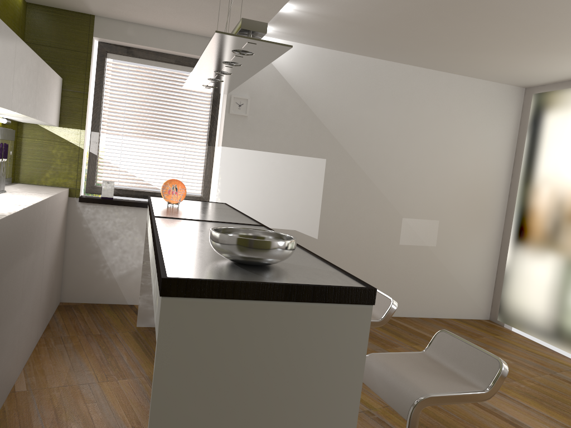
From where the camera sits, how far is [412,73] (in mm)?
5288

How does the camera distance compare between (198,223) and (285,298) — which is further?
(198,223)

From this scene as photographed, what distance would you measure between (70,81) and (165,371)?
3838mm

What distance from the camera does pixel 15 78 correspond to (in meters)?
2.88

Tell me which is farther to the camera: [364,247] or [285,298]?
[364,247]

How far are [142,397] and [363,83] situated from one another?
3673mm

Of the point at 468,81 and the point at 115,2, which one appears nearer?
the point at 115,2

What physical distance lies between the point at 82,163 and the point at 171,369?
367 cm

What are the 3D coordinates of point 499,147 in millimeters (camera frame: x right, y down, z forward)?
(2471, -768, 5698)

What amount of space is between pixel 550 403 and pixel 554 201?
2.29m

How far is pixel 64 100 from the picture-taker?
4484mm

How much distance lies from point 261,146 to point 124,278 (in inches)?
73.0

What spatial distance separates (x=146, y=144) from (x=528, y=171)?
4141mm

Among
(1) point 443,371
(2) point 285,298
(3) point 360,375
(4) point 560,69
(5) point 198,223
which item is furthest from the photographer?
(4) point 560,69

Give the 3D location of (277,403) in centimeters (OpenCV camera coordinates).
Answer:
(-2, 58, 151)

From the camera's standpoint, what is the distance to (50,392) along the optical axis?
116 inches

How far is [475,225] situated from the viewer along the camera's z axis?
18.8 ft

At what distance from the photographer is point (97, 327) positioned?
411 cm

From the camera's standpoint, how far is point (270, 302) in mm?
1468

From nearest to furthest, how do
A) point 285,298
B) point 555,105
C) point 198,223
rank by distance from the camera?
1. point 285,298
2. point 198,223
3. point 555,105

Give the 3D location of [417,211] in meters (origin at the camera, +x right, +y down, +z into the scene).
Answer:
(1.46, -0.03, 5.49)

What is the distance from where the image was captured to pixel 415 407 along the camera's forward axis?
5.68ft

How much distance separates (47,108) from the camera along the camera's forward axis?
154 inches
